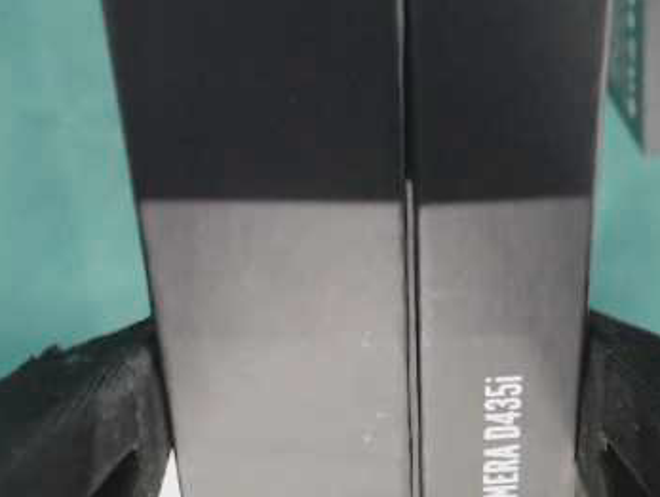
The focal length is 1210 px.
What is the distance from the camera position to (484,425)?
0.154 meters

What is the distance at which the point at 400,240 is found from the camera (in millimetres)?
141

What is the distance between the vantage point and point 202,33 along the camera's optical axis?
0.423ft

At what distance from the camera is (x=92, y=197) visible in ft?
1.478

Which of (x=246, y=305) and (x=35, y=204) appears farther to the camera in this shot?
(x=35, y=204)

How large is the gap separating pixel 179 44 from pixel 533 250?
47 mm

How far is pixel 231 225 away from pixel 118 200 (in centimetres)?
31.8

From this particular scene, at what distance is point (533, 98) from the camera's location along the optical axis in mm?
132

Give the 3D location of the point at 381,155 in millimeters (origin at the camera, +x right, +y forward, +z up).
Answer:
(6, 136, 10)

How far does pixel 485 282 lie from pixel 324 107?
0.097 ft

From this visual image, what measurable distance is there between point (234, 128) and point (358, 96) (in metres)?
0.014

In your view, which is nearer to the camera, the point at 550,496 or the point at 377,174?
the point at 377,174

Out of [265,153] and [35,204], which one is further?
[35,204]

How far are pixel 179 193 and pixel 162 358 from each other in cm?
2.7

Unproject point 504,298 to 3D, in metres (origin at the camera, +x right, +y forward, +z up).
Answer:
(0.021, 0.145, -0.006)

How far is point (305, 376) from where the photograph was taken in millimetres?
151

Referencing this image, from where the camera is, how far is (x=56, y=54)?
1.385 feet

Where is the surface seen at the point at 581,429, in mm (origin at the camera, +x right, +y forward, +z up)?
(32, 153, -23)

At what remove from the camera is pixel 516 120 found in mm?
133

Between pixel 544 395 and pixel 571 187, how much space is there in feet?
0.095

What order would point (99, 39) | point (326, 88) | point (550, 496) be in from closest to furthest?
point (326, 88) < point (550, 496) < point (99, 39)

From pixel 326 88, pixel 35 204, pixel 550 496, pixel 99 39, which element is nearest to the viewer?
pixel 326 88

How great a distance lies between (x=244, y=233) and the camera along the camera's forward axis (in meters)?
0.142
